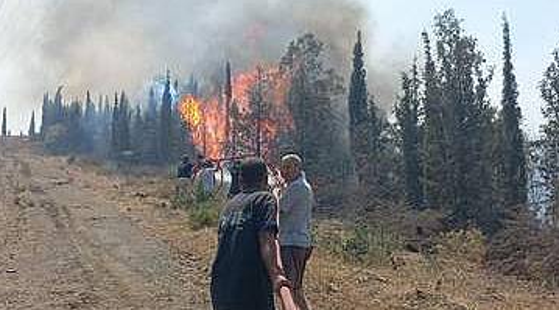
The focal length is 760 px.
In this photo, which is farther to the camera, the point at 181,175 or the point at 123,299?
the point at 181,175

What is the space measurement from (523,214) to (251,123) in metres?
38.4

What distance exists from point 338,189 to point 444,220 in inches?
312

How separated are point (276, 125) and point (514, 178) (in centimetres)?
1813

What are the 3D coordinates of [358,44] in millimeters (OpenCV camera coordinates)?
(7313, -10149, 70660)

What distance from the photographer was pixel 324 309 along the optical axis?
896 centimetres

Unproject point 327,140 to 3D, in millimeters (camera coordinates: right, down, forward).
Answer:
(3389, -970, 53457)

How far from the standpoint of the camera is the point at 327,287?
33.2 ft

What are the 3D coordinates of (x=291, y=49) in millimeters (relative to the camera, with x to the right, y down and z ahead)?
(909, -7721, 56077)

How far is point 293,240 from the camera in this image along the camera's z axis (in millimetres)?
7335

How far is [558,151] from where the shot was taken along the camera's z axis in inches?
1755

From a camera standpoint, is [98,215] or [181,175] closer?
[98,215]

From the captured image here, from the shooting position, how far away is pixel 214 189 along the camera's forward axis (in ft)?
70.7

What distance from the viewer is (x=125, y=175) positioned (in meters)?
56.3

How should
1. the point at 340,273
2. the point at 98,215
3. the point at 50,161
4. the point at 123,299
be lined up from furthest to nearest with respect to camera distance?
the point at 50,161 > the point at 98,215 > the point at 340,273 > the point at 123,299

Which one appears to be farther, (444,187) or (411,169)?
(411,169)

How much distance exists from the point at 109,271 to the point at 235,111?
2030 inches

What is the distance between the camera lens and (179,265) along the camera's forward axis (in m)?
12.0

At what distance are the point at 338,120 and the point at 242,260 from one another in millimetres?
54302

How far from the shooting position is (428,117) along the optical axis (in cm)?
4441

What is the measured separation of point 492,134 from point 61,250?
35911 millimetres

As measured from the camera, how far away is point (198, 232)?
1573 centimetres

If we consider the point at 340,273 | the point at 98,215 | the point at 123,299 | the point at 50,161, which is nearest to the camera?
the point at 123,299
